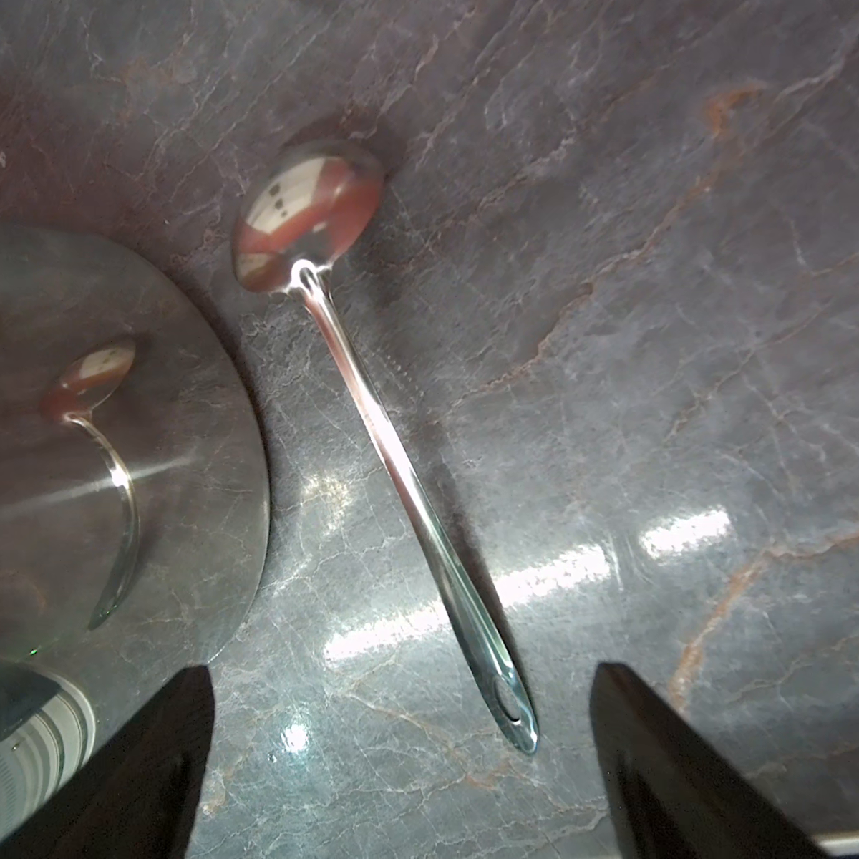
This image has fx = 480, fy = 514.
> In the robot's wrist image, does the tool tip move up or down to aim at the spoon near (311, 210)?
up
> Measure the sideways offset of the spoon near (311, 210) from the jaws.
1.3 inches to the left
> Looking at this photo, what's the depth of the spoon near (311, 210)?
7.2 inches
